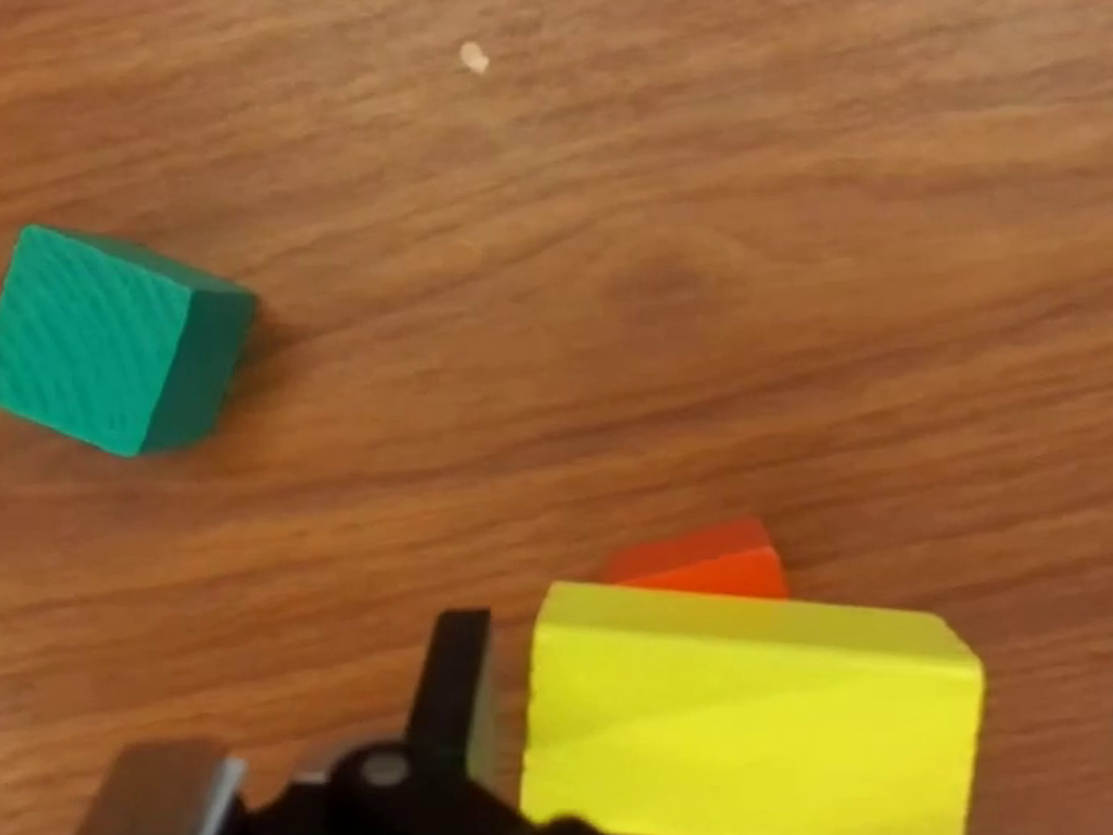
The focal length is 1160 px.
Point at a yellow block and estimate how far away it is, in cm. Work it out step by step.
Position in the image: (754, 724)
Edge pixels: (531, 703), (975, 743)
Size in the image = √((975 - 531)² + (743 - 703)²) = 446 px
True size ≈ 6.2 cm
Distance from the camera = focal length · true size / size in the image = 1160 · 6.2 / 446 = 16.1 cm
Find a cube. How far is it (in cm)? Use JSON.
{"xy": [119, 327], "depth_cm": 19.2}
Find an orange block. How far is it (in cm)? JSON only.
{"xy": [720, 561], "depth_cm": 19.2}
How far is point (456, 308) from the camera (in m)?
0.22
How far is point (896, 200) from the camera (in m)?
0.21
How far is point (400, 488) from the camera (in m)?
0.22
